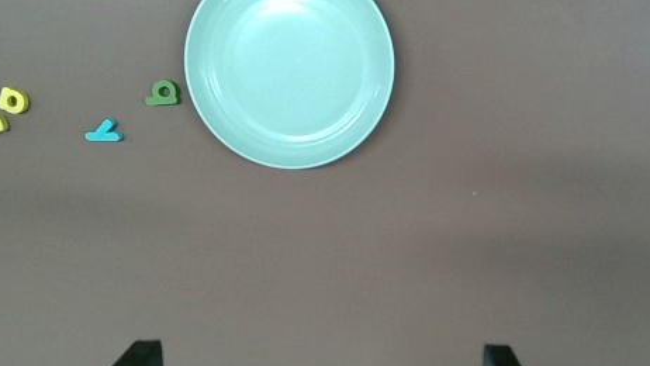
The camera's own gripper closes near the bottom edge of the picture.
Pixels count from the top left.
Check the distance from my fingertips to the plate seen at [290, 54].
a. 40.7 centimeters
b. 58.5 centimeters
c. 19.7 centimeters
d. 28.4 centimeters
a
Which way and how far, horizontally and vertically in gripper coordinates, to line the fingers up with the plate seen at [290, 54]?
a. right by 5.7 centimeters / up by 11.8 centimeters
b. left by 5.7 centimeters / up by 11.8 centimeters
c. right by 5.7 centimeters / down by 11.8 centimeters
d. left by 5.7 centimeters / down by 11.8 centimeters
b
